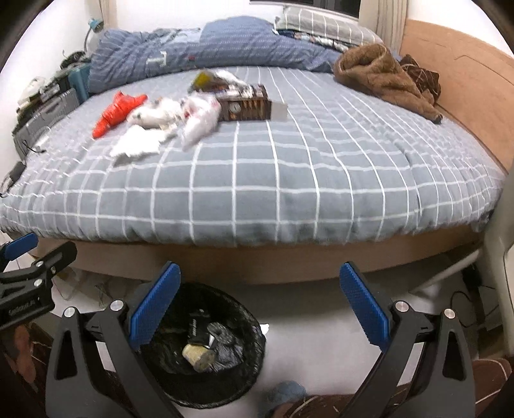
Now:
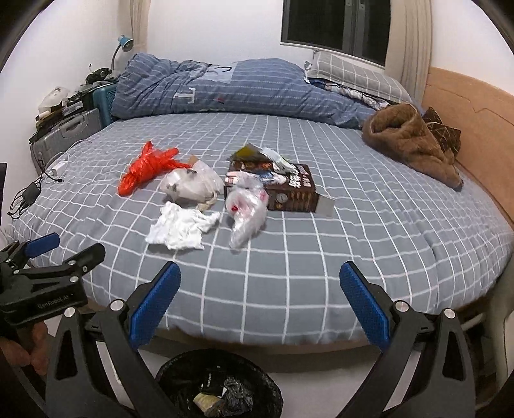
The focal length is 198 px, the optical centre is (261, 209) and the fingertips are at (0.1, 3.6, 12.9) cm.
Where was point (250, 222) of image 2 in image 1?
[200, 123]
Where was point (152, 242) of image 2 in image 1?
[115, 155]
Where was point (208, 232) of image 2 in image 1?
[165, 142]
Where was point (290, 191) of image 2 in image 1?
[242, 101]
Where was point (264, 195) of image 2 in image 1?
[216, 104]
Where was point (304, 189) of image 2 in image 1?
[256, 98]
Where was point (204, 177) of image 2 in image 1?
[167, 107]
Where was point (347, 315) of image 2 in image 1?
[305, 202]
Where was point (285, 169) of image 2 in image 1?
[238, 86]
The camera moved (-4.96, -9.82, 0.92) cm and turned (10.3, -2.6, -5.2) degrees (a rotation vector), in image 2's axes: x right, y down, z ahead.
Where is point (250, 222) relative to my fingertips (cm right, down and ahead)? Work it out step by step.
In image 1: (200, 123)
Lens distortion: too large to triangulate
Depth: about 25.6 cm
Right of the camera = (x - centre x) * depth / focal length = (250 - 261) * 25.6 / 198 = -1.4 cm
Down from the camera = (y - centre y) * depth / focal length = (222 - 209) * 25.6 / 198 = 1.7 cm
Offset = (right, down, depth) - fingertips = (-1.4, 1.7, 25.6) - (0.1, 3.6, 12.9) = (-1.5, -1.9, 12.7) cm
Between the fingers? no
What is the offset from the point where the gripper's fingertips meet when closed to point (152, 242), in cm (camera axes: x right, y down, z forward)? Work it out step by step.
In image 1: (115, 155)
Lens distortion: too large to triangulate
Depth: about 23.0 cm
Right of the camera: about -14.4 cm
Down from the camera: about 4.4 cm
Offset = (right, down, depth) - fingertips = (-14.4, 4.4, 23.0) - (0.1, 3.6, 12.9) = (-14.5, 0.8, 10.1) cm
Between the fingers? no
